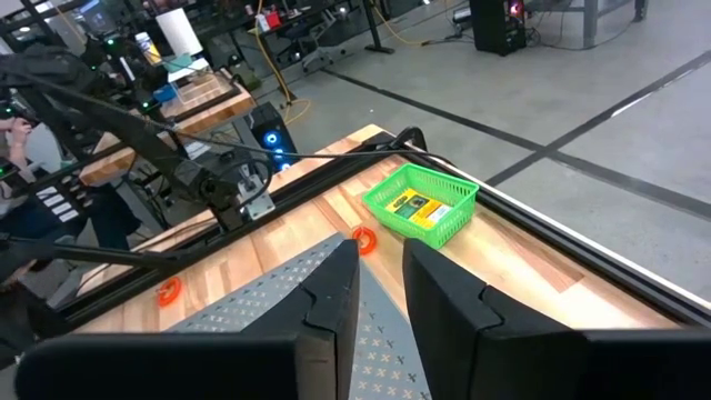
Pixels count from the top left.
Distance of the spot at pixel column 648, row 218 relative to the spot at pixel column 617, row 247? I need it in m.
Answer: roughly 0.21 metres
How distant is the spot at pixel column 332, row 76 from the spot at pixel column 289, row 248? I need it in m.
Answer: roughly 4.22 metres
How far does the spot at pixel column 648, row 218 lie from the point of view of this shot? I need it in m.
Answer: roughly 1.43 metres
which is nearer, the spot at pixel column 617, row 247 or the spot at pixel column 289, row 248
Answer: the spot at pixel column 289, row 248
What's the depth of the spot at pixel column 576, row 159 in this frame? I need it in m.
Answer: roughly 1.85 metres
